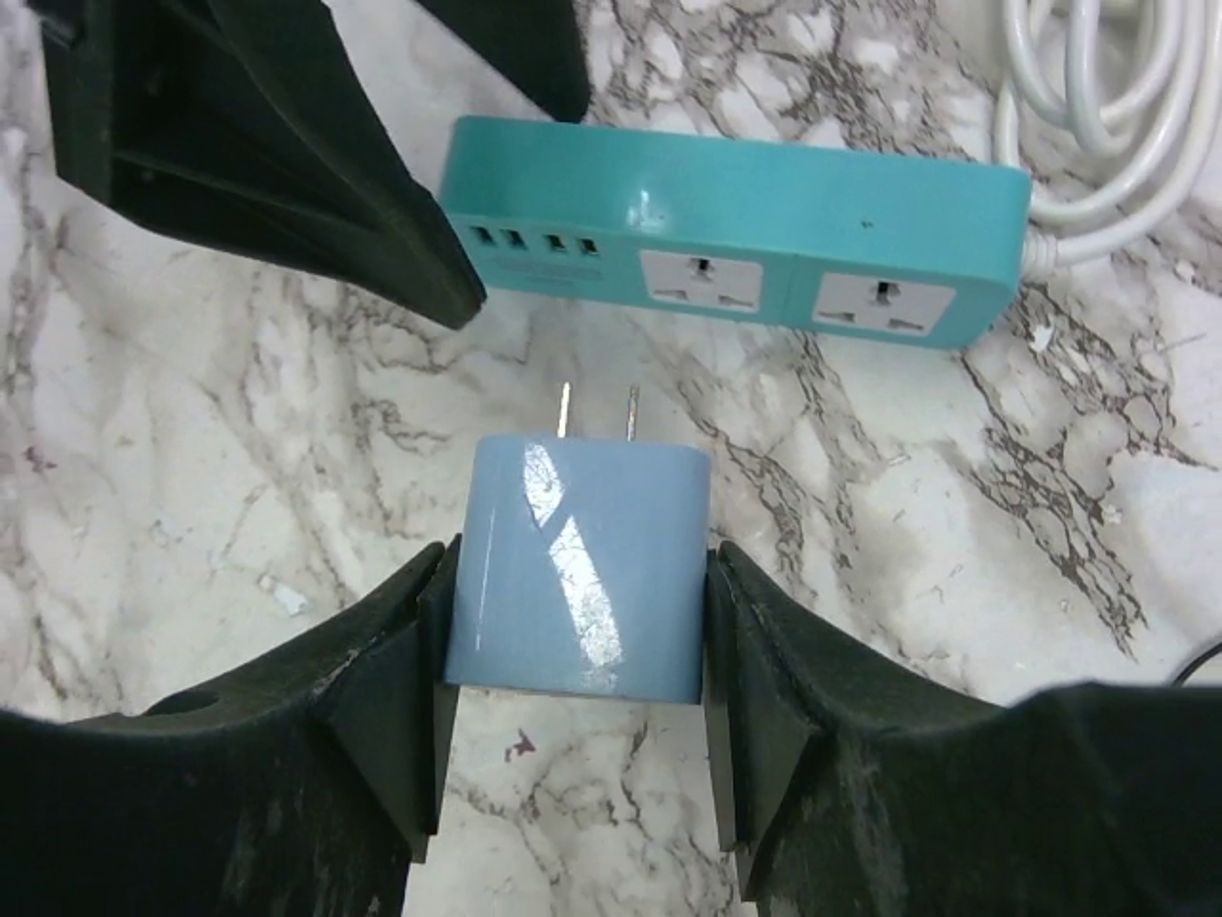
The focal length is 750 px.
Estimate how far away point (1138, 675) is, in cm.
19.9
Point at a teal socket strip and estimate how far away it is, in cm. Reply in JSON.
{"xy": [736, 230], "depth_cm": 19.1}
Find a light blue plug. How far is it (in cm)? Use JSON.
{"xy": [577, 566], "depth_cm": 11.7}
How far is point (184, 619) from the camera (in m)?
0.240
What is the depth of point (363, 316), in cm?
25.6
